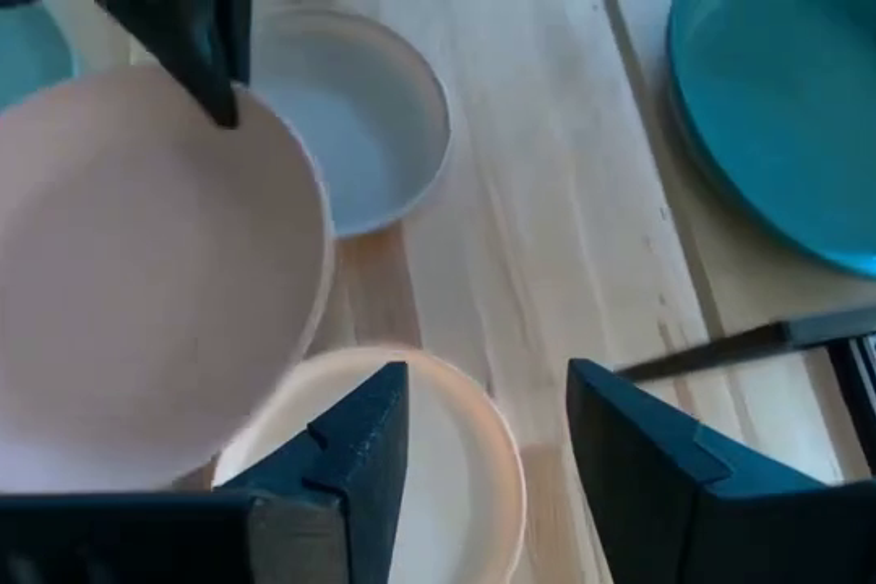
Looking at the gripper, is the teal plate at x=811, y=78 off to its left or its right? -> Right.
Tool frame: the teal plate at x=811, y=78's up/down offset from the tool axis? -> 66 mm up.
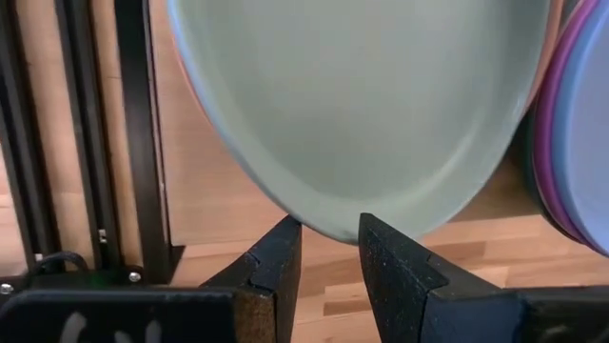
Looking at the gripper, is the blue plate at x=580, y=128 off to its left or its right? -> Right.
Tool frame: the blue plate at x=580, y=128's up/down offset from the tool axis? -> 25 mm up.
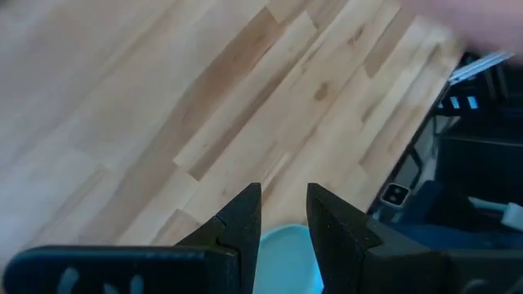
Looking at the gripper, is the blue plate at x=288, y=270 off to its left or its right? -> Right.
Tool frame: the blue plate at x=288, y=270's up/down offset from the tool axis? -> 280 mm down.
